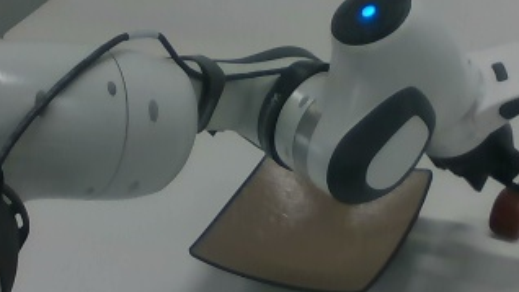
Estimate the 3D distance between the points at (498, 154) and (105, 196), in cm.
41.9
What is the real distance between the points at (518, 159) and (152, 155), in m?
0.435
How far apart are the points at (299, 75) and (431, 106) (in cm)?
11.6
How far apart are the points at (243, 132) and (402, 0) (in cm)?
18.9
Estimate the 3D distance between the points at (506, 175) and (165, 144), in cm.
43.2
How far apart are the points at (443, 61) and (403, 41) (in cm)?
5.0
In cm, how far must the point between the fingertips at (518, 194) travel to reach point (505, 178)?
8.7
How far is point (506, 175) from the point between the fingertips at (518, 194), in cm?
8.8
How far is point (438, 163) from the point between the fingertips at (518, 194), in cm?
8.9
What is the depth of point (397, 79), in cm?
80.2
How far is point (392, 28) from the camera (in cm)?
78.4
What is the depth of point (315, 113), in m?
0.822
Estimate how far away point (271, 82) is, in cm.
86.9
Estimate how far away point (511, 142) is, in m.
0.937
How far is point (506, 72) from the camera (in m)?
0.881
